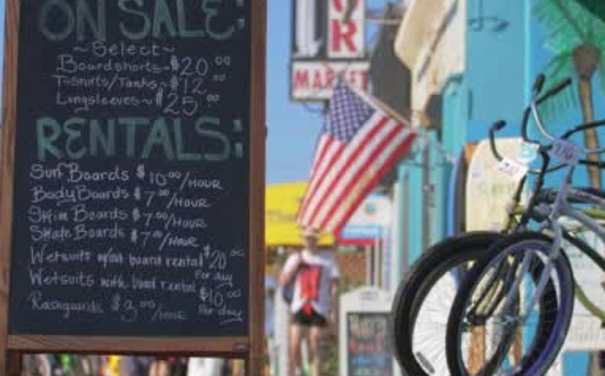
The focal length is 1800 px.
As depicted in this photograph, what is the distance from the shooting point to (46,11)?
23.7 ft

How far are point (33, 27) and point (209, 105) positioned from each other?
776 millimetres

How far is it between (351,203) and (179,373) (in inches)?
253

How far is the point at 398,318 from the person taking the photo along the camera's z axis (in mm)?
7121

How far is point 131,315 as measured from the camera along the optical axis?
7021 millimetres

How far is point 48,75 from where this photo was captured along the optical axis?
7.18 m

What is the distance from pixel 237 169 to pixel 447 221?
1090 cm

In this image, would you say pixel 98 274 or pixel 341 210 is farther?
pixel 341 210

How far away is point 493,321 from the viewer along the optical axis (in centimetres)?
710

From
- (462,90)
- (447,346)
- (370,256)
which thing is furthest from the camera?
(370,256)

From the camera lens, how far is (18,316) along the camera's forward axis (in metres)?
7.05

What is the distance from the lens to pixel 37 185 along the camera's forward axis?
7121mm

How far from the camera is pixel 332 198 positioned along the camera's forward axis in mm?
17735

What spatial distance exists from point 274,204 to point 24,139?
19.5m

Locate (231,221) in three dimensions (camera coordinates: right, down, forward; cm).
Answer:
(-28, 13, 707)

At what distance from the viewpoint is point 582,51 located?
1305 centimetres

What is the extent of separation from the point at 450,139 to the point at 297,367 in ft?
11.1

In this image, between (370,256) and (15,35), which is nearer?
(15,35)

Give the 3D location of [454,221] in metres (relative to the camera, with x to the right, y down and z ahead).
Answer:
(1.35, 0.30, 16.06)

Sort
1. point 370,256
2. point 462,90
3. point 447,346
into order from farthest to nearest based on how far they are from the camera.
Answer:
point 370,256, point 462,90, point 447,346

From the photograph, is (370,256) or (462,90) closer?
(462,90)

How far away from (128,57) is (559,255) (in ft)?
6.22

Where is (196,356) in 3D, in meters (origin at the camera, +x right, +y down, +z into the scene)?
(-0.41, 0.65, 6.94)
